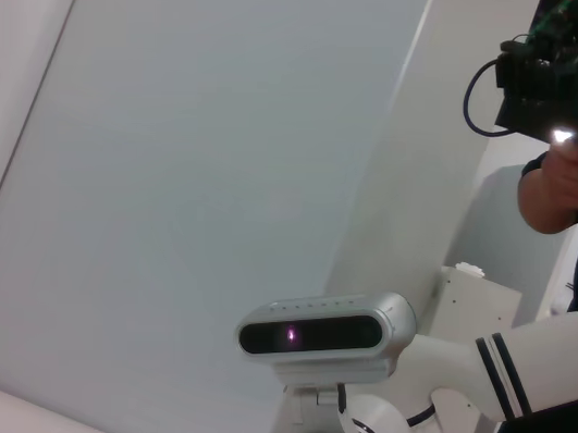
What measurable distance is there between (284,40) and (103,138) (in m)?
0.240

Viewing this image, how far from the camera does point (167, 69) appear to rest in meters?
0.772

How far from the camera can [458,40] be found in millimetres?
1678

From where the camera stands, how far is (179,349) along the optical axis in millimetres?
748

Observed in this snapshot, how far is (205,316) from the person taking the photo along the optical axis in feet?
2.461

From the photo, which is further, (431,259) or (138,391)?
(431,259)

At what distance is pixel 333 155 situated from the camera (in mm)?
759

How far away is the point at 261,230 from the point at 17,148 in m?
0.304

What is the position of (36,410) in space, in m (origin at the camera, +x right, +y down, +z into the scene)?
(-0.279, 0.215, 0.730)

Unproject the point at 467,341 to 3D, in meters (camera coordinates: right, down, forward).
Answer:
(0.462, 0.324, 1.760)

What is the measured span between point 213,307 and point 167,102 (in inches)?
9.62

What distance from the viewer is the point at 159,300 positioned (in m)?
0.753

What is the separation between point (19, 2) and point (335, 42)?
34.5 centimetres

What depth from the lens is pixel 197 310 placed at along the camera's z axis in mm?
751

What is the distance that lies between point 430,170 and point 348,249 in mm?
1009

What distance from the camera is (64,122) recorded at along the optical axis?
2.537 feet

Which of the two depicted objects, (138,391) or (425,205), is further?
(425,205)

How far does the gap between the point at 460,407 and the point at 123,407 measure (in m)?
1.216

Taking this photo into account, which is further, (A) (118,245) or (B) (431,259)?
(B) (431,259)

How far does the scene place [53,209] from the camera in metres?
0.766

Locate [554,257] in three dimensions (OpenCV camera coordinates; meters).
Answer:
(0.932, 0.143, 2.397)
